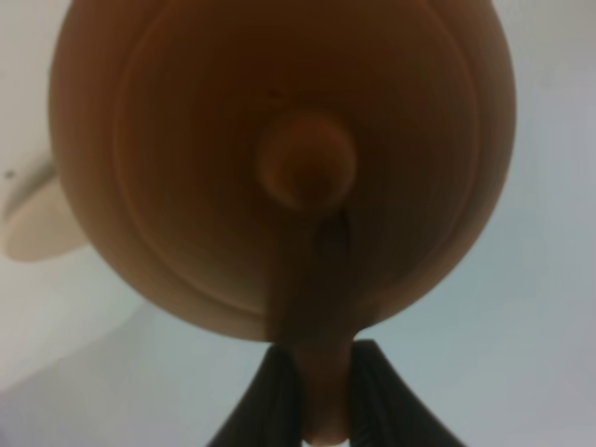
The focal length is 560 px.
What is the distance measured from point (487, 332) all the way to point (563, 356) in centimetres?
6.5

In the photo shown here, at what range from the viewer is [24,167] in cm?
27.1

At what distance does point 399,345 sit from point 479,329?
0.067 meters

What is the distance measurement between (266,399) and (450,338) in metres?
0.412

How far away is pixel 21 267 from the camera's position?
0.367 meters

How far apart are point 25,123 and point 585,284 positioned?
0.401 metres

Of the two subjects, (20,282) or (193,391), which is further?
(193,391)

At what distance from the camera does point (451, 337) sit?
1.560ft

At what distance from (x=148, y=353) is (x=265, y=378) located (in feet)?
1.516

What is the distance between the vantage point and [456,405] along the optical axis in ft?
1.669

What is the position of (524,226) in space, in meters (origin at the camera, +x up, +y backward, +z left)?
(0.000, -0.422, -0.171)

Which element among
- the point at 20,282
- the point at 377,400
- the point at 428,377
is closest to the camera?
the point at 377,400

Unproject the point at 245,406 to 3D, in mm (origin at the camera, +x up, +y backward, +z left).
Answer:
(-29, -93, 8)

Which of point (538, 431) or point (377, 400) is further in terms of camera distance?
point (538, 431)

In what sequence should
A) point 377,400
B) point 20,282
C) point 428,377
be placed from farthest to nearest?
point 428,377, point 20,282, point 377,400

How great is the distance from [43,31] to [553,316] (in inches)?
16.28

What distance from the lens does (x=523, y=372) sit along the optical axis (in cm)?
48.7

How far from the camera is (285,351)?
0.110 metres

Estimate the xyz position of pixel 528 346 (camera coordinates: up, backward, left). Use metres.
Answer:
(-0.100, -0.473, -0.194)

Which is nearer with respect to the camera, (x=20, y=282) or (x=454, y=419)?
(x=20, y=282)

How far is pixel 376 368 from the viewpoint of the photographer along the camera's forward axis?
101mm

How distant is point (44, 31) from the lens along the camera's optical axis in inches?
8.25

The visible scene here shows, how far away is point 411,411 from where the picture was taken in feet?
0.288
